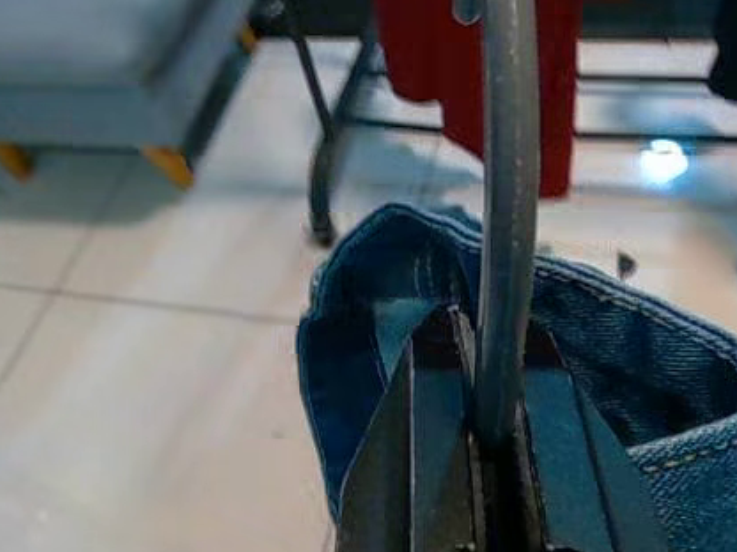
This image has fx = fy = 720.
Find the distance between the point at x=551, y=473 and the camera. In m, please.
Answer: 0.070
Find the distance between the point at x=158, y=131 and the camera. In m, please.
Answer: 1.029
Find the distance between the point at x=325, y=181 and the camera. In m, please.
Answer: 1.004
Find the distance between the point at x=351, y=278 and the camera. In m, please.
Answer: 0.151
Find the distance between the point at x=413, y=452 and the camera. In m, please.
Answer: 0.073
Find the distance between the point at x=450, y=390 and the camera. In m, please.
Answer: 0.081
